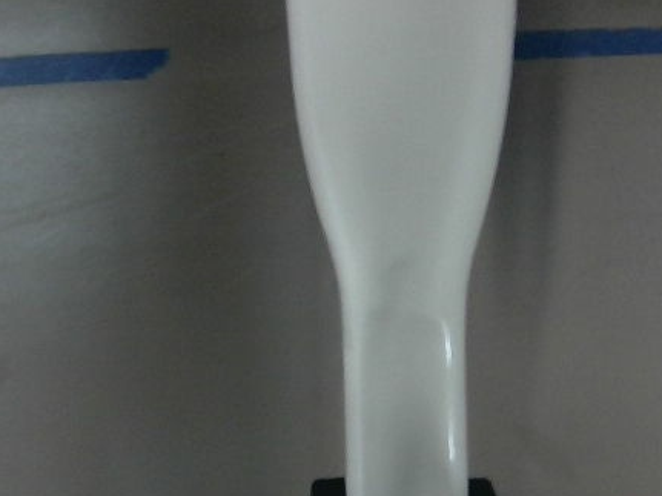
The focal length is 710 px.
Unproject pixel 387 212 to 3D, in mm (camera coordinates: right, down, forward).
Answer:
(10, -6, 125)

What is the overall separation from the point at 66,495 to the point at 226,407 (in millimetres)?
88

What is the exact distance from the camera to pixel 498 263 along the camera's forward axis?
0.301 m

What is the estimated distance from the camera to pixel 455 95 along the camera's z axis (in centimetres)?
12.1

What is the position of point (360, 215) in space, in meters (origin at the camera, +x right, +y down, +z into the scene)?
(0.005, -0.006, 0.125)

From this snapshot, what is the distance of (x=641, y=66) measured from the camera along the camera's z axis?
27.4 centimetres

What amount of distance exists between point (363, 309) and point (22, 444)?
247 millimetres

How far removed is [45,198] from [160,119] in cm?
5.5

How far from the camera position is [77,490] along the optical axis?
328mm

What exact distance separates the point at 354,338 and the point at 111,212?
177mm

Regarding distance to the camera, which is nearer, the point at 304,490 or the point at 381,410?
the point at 381,410

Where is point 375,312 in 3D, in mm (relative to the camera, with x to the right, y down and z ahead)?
(8, 12, 129)

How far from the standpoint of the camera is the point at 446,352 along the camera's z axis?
129mm

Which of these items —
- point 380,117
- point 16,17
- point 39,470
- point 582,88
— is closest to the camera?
point 380,117

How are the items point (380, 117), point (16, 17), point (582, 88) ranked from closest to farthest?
point (380, 117)
point (16, 17)
point (582, 88)

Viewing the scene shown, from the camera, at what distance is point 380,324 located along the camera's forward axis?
0.129 m

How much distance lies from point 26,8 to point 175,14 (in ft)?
0.165

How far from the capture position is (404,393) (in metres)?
0.129

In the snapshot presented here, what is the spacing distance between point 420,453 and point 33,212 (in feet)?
0.668

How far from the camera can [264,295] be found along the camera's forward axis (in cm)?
29.8

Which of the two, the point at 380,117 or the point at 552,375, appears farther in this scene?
the point at 552,375

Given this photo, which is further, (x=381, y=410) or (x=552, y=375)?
(x=552, y=375)

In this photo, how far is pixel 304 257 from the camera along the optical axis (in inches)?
11.52
